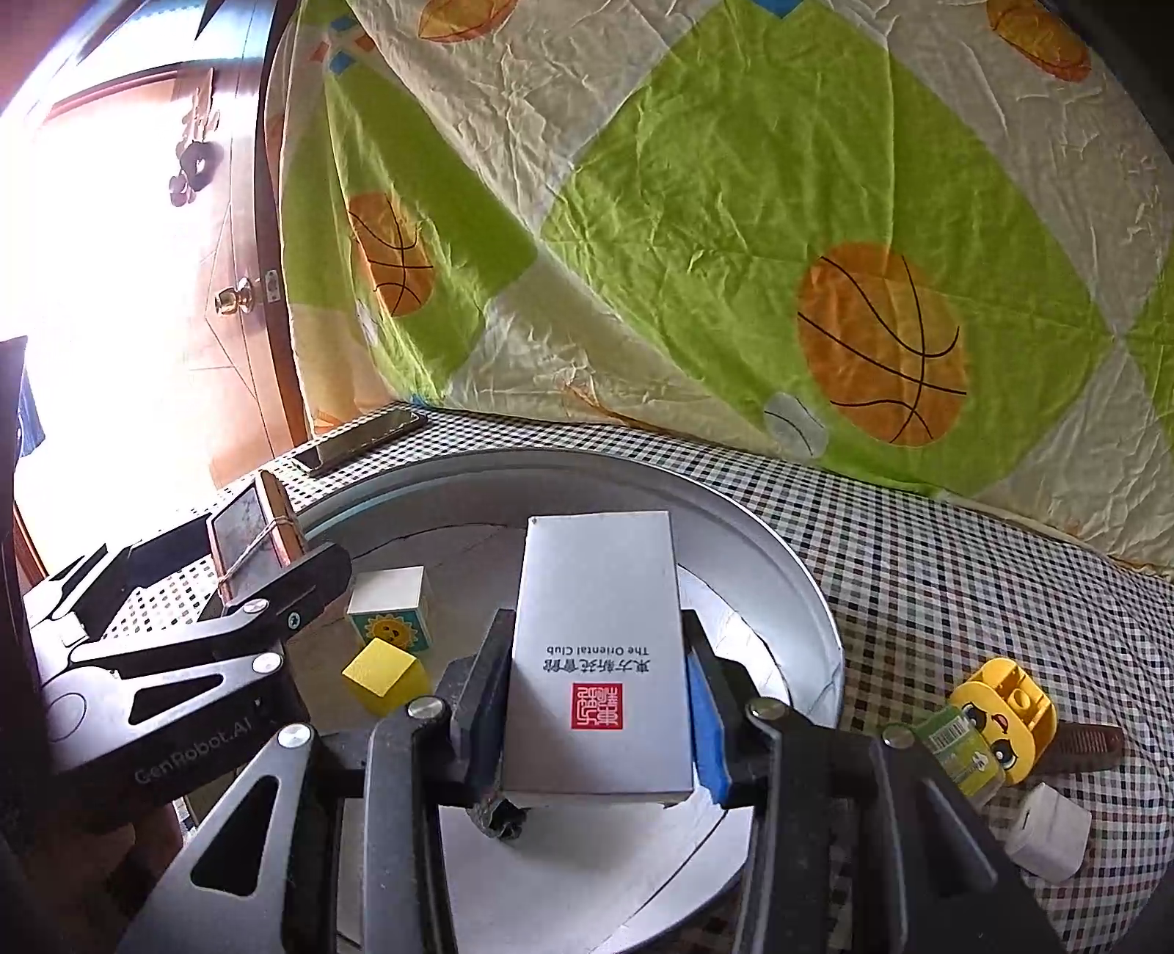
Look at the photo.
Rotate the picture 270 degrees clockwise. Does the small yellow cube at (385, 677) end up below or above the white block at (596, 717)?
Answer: below
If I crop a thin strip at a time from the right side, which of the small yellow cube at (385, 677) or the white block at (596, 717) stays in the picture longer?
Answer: the small yellow cube
